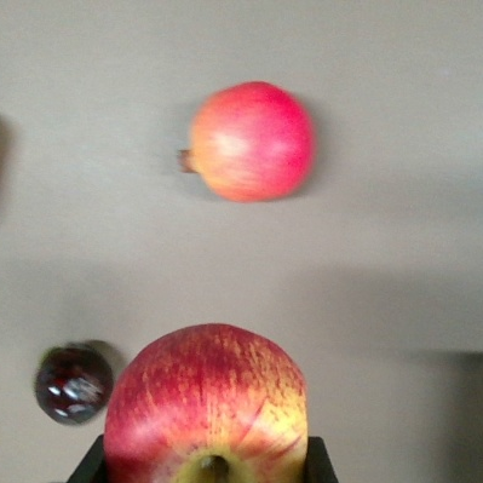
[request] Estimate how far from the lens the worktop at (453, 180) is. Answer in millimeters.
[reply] 330 millimeters
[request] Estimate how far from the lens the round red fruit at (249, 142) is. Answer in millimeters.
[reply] 274 millimeters
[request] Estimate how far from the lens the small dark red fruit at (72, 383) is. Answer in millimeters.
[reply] 353 millimeters
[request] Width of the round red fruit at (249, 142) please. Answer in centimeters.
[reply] 8.0 centimeters
